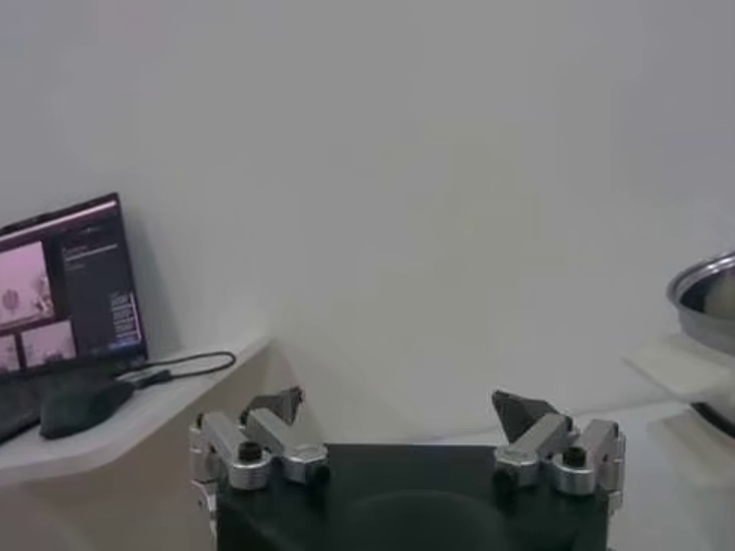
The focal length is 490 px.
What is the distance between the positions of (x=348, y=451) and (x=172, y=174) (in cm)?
67.1

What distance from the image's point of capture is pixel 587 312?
634mm

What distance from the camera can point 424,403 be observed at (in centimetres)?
70.0

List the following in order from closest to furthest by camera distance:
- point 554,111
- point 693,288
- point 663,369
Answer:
point 663,369, point 693,288, point 554,111

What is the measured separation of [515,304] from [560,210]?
0.135 metres

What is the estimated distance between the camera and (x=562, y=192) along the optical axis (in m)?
0.623

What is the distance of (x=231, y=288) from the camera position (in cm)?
74.5

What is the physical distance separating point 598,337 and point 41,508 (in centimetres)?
98.1

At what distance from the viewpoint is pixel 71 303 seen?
2.523 feet

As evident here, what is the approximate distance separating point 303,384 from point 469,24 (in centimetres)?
54.5

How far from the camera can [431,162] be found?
0.655 metres

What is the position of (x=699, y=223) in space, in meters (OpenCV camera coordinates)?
(0.408, -0.063, 0.590)

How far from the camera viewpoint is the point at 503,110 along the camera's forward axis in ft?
2.057

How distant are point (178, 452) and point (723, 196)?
86.1 centimetres

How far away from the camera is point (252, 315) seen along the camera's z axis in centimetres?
74.3

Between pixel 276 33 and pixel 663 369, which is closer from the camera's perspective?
pixel 663 369

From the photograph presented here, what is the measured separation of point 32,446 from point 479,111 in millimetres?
619

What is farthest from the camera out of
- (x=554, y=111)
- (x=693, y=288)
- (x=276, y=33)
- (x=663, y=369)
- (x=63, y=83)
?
(x=63, y=83)

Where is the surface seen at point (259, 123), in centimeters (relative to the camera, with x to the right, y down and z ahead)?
(-15.3, -21.5, 70.3)

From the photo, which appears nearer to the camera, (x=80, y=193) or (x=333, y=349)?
(x=333, y=349)

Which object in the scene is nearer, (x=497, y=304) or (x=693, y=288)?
(x=693, y=288)

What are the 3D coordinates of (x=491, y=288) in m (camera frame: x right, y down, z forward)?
(0.167, 0.017, 0.658)

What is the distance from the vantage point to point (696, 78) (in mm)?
572
